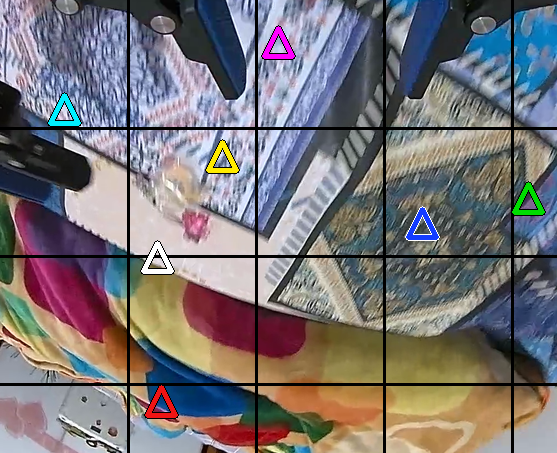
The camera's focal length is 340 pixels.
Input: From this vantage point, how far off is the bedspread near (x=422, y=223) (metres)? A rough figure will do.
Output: 0.23
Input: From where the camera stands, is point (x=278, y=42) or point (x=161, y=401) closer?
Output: point (x=278, y=42)
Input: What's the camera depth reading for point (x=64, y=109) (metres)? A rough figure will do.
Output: 0.22
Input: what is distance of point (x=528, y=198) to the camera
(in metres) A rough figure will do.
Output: 0.20
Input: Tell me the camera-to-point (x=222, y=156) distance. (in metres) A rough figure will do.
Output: 0.22
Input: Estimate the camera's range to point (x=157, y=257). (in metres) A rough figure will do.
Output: 0.31
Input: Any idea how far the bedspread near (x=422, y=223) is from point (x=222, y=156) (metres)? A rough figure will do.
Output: 0.15
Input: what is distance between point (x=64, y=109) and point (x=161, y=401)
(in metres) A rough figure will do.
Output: 0.37
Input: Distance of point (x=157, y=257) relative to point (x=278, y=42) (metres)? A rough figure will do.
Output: 0.22
